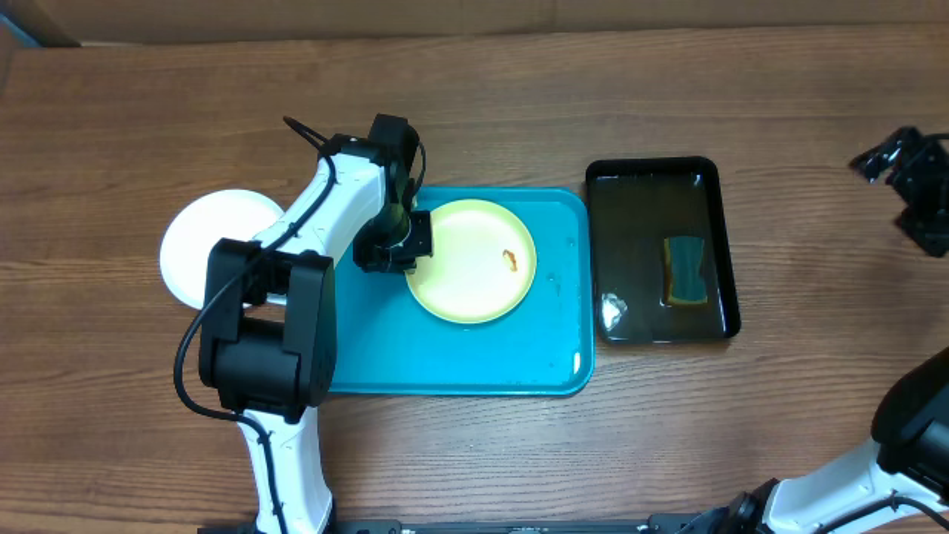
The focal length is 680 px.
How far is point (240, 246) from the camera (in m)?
0.520
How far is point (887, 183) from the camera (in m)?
0.716
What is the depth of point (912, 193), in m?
0.713
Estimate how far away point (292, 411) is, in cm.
53.8
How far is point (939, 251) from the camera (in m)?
0.750
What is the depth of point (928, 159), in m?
0.710
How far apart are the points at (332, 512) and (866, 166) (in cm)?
67.9
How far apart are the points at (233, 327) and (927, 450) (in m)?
0.510
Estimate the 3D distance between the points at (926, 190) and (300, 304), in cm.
63.8
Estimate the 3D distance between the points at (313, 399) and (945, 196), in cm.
64.0
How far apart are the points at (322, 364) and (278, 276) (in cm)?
7.9
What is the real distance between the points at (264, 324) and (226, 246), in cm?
6.9
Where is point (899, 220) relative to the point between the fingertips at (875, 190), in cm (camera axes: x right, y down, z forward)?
3.0, 3.6, 0.2
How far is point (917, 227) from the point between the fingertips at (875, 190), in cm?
9.1
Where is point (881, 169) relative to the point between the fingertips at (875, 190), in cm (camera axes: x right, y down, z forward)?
-4.1, -1.3, -8.1
